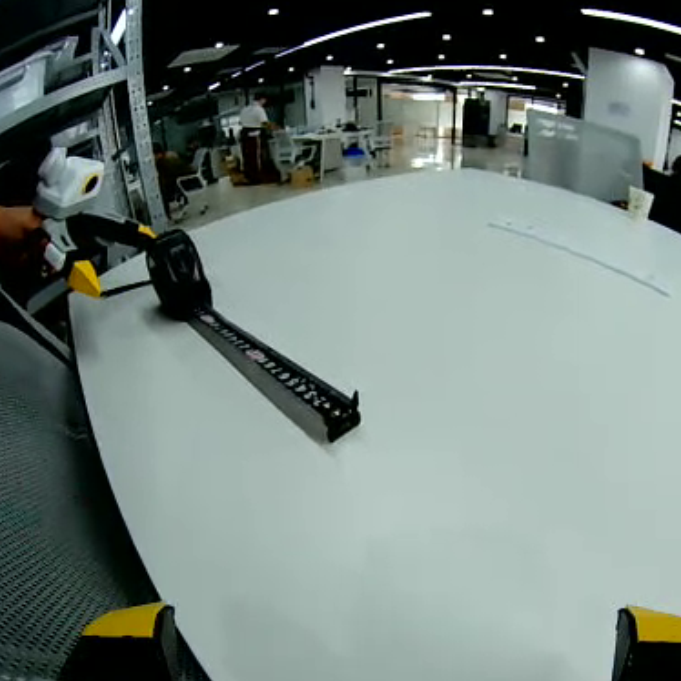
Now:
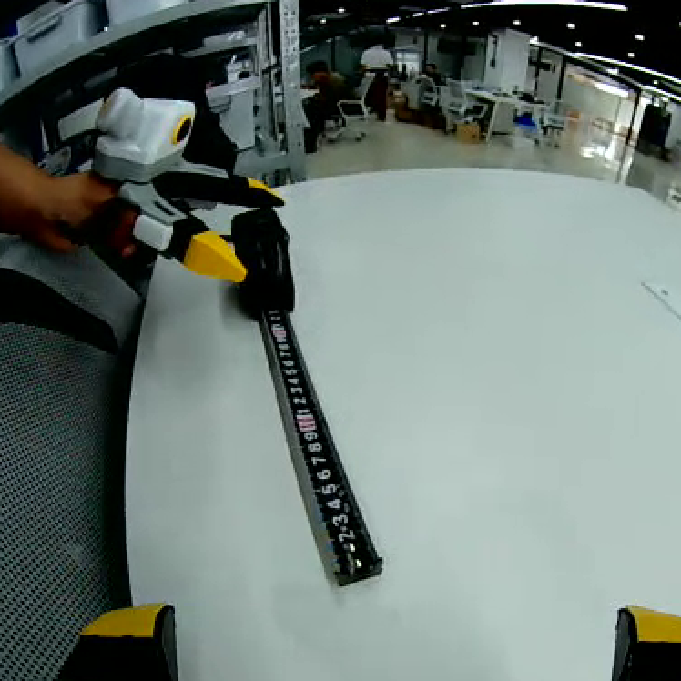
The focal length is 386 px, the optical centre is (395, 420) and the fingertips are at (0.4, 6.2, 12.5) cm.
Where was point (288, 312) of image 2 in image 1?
[210, 306]
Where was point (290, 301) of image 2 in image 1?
[208, 299]
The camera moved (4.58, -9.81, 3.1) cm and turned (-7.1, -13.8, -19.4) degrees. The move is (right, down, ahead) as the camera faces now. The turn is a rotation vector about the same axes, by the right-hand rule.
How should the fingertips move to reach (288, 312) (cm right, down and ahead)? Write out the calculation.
In image 1: (210, 306)
Lens distortion: too large to triangulate
Estimated depth ≈ 31.3 cm
Right of the camera ≈ -9.2 cm
Down from the camera ≈ -9.3 cm
Offset = (right, down, depth) - fingertips = (-9.2, -9.3, 31.3) - (0.4, 6.2, 12.5) = (-9.6, -15.5, 18.8) cm
Between the fingers? no
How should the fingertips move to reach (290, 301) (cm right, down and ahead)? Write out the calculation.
In image 1: (208, 299)
Lens distortion: too large to triangulate
Estimated depth ≈ 31.2 cm
Right of the camera ≈ -9.0 cm
Down from the camera ≈ -10.3 cm
Offset = (right, down, depth) - fingertips = (-9.0, -10.3, 31.2) - (0.4, 6.2, 12.5) = (-9.4, -16.5, 18.7) cm
Between the fingers? no
